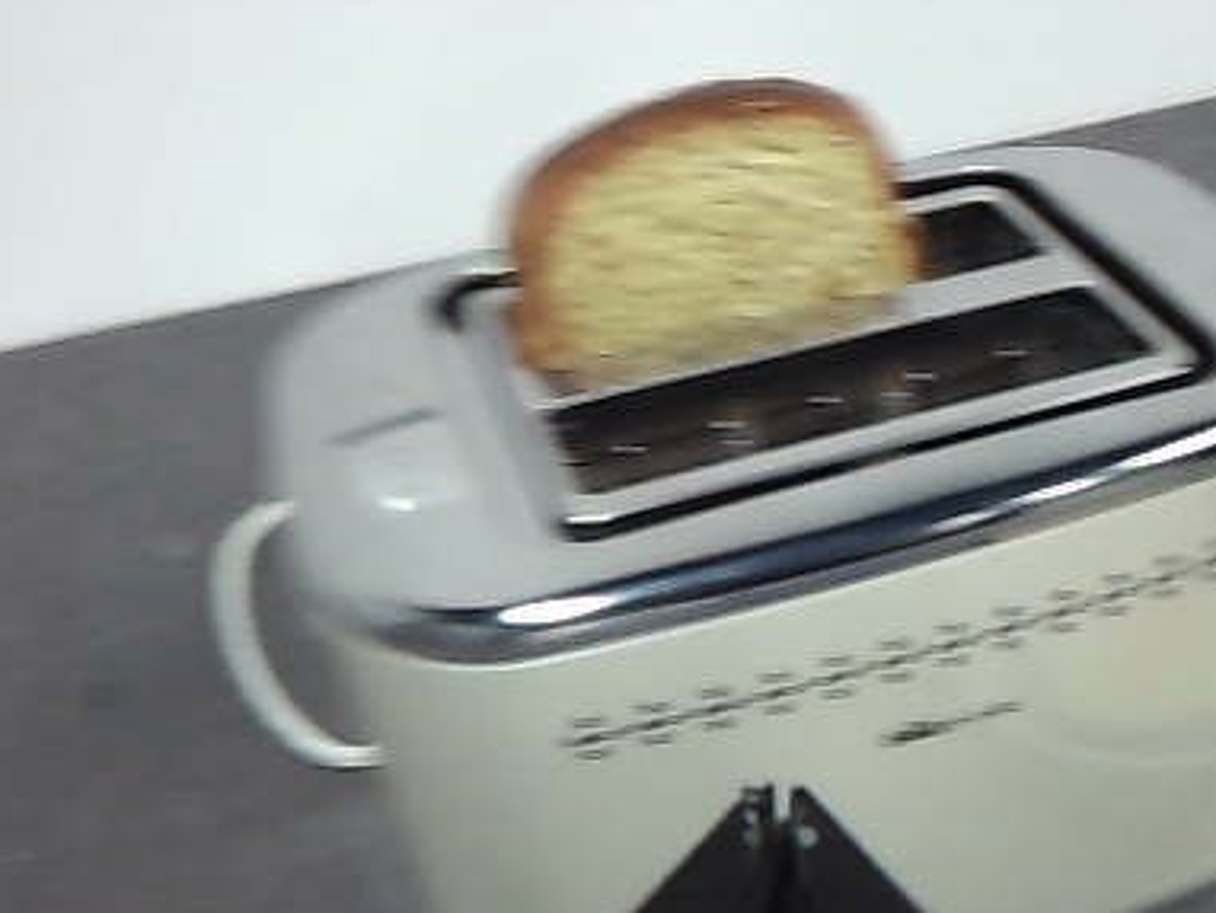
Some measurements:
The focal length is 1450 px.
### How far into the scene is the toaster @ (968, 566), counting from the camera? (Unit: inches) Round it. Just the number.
11

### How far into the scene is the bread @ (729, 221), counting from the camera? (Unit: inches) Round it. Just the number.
14

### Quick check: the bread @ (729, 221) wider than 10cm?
no

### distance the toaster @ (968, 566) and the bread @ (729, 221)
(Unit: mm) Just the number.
111

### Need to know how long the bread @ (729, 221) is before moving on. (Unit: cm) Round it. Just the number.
9

